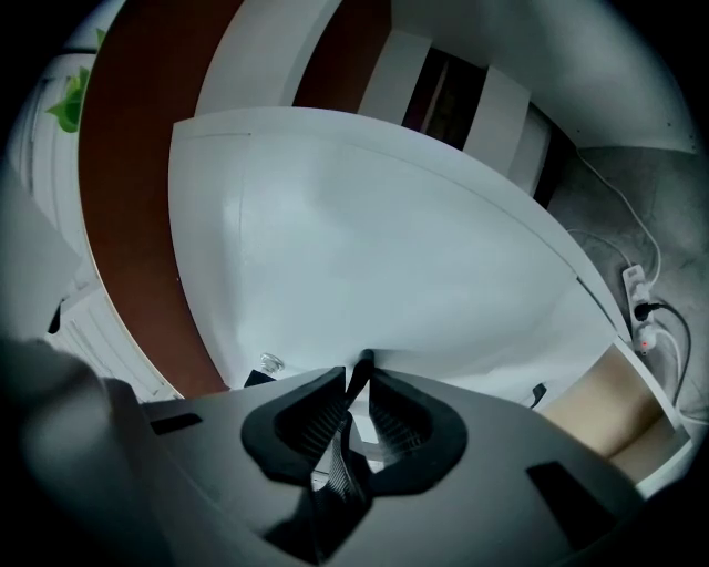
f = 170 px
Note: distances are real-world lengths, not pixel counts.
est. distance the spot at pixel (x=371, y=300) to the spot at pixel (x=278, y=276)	1.9 inches
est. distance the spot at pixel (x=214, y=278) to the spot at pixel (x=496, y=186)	6.1 inches
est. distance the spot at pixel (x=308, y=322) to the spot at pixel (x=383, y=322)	1.7 inches
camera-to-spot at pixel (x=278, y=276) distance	3.2 inches
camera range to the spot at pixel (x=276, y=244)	2.9 inches
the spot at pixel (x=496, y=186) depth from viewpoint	1.8 inches
